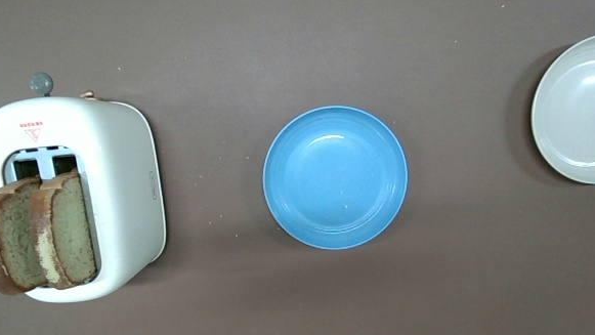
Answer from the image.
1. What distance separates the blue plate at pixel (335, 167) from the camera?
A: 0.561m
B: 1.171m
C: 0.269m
A: 0.561m
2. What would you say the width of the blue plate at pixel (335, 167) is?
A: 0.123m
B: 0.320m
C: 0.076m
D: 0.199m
D: 0.199m
